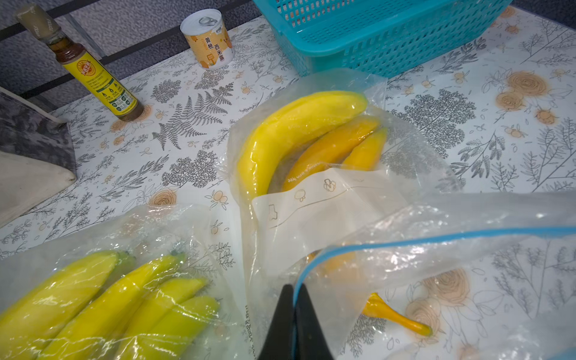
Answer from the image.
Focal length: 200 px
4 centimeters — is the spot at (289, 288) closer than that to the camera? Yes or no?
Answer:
no
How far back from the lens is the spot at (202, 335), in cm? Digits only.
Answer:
18.5
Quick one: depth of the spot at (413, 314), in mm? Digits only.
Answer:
176
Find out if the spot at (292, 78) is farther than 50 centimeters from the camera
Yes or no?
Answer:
no
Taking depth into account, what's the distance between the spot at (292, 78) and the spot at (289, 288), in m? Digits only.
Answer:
0.329
